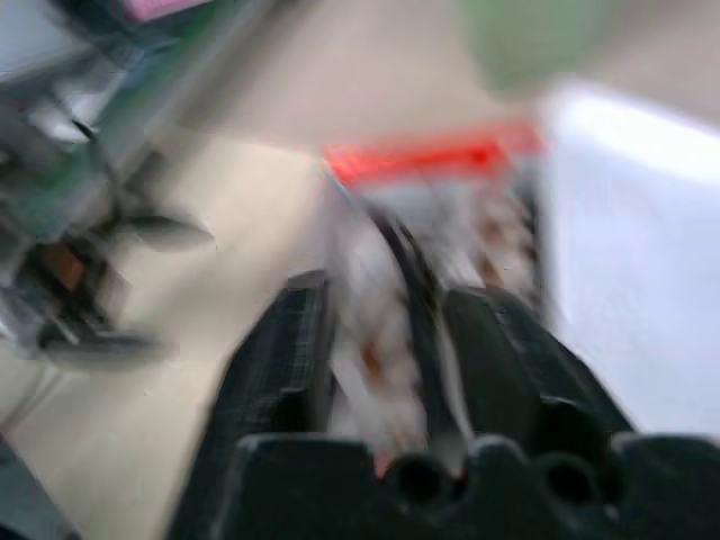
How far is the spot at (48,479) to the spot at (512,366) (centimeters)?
46 centimeters
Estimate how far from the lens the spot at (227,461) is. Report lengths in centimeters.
6 centimeters
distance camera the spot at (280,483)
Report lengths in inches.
2 inches
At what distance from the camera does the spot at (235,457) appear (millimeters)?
60 millimeters
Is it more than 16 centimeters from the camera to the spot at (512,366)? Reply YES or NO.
NO
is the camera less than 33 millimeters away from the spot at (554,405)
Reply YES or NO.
NO
